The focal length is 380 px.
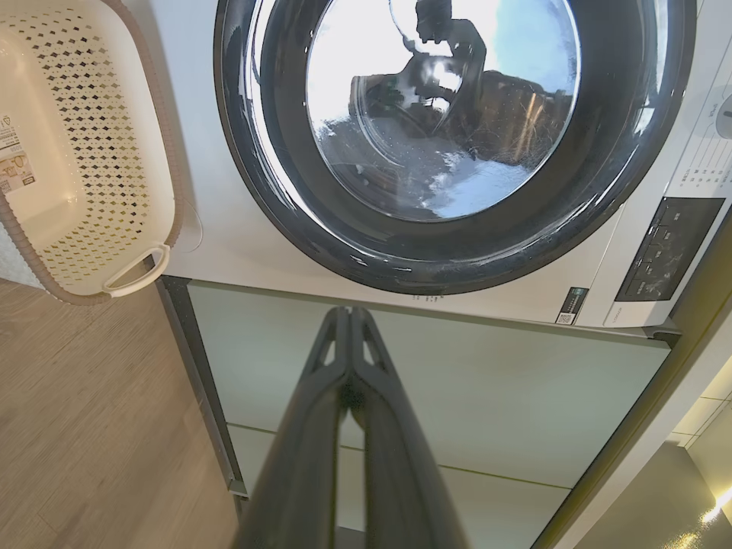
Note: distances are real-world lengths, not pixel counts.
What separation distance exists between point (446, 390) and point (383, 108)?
492 millimetres

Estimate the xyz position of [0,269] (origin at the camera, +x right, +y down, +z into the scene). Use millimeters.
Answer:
(-369, -5, 351)

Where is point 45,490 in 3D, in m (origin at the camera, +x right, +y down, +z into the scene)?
(-0.456, 0.310, 0.501)

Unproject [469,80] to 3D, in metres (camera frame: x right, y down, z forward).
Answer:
(0.121, -0.227, 0.433)

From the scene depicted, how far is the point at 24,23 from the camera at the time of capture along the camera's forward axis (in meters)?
0.35

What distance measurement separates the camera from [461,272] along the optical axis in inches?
19.81

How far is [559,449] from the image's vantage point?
70.9 centimetres

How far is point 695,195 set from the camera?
1.442ft

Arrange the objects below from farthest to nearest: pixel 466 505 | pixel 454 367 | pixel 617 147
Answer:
pixel 466 505
pixel 454 367
pixel 617 147

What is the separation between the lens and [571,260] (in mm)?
509

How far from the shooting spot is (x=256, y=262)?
60.1cm

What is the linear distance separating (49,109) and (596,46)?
24.79 inches

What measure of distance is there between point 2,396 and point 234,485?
32.31 inches

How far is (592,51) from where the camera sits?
37.5 centimetres

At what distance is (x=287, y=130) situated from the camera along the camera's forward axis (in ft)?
1.48

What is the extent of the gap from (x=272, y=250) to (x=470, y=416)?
476 mm

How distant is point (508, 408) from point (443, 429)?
140 millimetres

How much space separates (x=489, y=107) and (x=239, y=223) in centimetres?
37.9

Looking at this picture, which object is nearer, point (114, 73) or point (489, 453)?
point (114, 73)

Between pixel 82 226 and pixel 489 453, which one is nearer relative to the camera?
pixel 82 226

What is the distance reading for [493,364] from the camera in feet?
2.08

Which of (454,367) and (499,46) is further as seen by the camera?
(454,367)

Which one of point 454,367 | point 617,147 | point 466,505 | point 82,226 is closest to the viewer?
point 617,147
